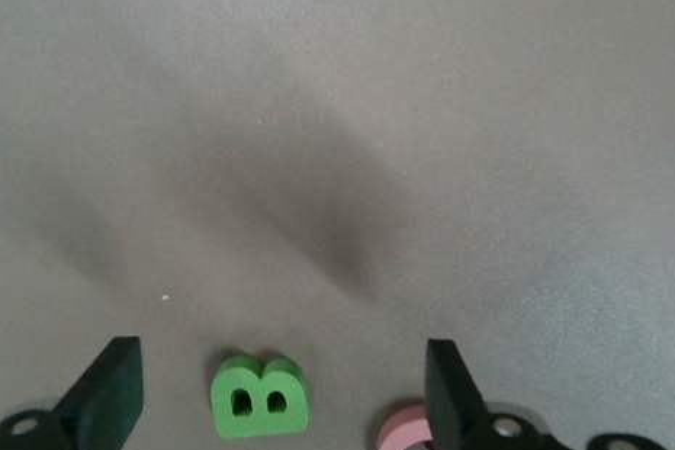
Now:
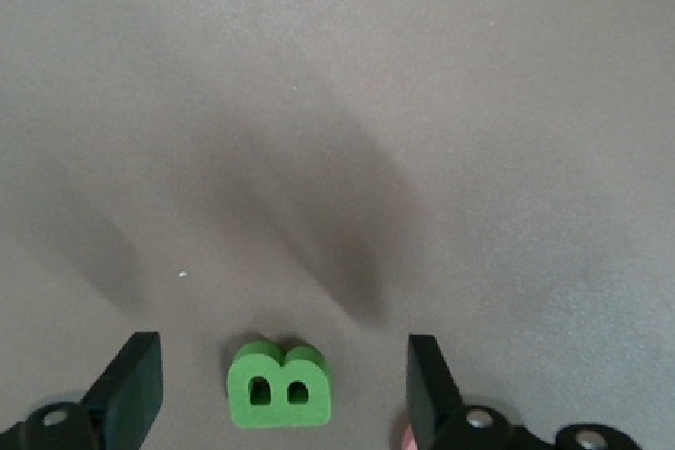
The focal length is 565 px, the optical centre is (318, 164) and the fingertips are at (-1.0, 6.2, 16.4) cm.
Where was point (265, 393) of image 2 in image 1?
[246, 405]
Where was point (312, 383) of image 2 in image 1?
[289, 393]
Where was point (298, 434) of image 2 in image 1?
[279, 441]
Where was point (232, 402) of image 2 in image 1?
[217, 414]
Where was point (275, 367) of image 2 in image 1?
[254, 380]
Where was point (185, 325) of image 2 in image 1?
[168, 333]
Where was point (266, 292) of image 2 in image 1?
[247, 303]
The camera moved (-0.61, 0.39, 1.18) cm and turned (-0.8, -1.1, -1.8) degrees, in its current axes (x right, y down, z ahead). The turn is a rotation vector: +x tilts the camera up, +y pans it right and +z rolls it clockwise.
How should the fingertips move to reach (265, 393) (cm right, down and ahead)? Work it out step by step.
In image 1: (246, 405)
Lens distortion: small
Without the rotation = (246, 405) rotated by (0.8, 1.1, 1.8) degrees = (250, 393)
Disparity in x = 250 - 265 = -15 px
Pixels from centre = 250 - 318 = -68 px
Depth = (focal length × move right - pixels from centre × move ahead) / disparity = (565 × (-0.61) - (-68) × 1.18) / (-15) = (-344.65 - (-80.24)) / (-15) = -264.41 / (-15) = 17.6 cm
Right of the camera = (x - centre x) × depth / focal length = (265 - 318) × 17.6 / 565 = -1.7 cm
Down from the camera = (y - centre y) × depth / focal length = (393 - 164) × 17.6 / 565 = 7.1 cm
Offset = (right, down, depth) - fingertips = (-1.7, 7.1, 17.6) - (-1.0, 6.2, 16.4) = (-0.7, 0.9, 1.2) cm
If I closed now, would that point be between the fingertips? maybe
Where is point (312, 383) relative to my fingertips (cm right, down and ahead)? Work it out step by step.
In image 1: (289, 393)
Lens distortion: small
Without the rotation = (289, 393) rotated by (0.8, 1.1, 1.8) degrees = (293, 383)
Disparity in x = 293 - 312 = -19 px
Pixels from centre = 293 - 318 = -25 px
Depth = (focal length × move right - pixels from centre × move ahead) / disparity = (565 × (-0.61) - (-25) × 1.18) / (-19) = (-344.65 - (-29.5)) / (-19) = -315.15 / (-19) = 16.6 cm
Right of the camera = (x - centre x) × depth / focal length = (312 - 318) × 16.6 / 565 = -0.2 cm
Down from the camera = (y - centre y) × depth / focal length = (383 - 164) × 16.6 / 565 = 6.4 cm
Offset = (right, down, depth) - fingertips = (-0.2, 6.4, 16.6) - (-1.0, 6.2, 16.4) = (0.8, 0.2, 0.2) cm
If I closed now, would that point be between the fingertips? yes
